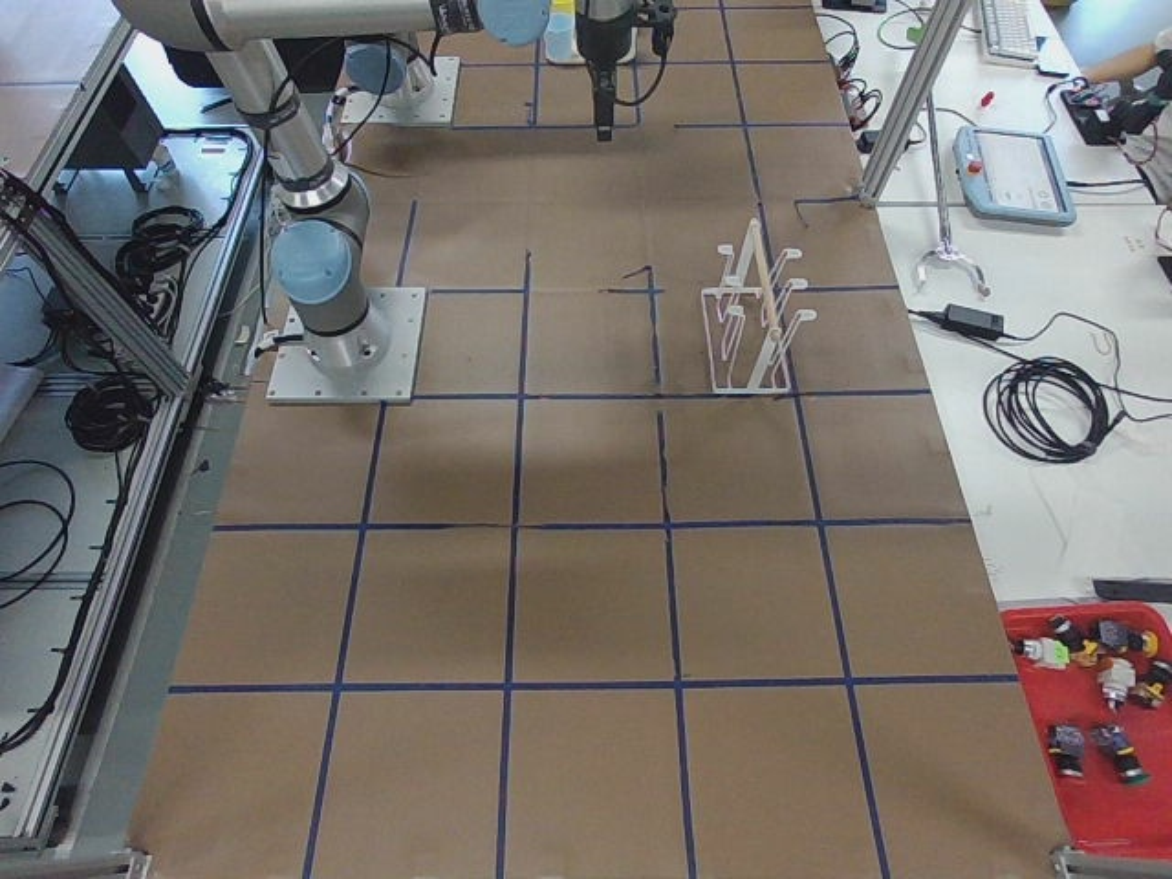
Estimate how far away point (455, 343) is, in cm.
124.2
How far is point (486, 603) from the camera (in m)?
1.002
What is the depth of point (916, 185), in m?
1.538
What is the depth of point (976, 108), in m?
1.677
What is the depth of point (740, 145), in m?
1.502
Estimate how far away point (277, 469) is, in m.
1.115
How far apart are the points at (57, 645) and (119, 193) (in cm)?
158.5
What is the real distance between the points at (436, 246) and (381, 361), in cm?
29.6
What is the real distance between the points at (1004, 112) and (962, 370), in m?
0.832
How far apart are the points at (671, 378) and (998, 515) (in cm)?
59.9
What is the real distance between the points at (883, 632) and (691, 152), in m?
1.059
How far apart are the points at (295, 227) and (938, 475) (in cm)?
109.1
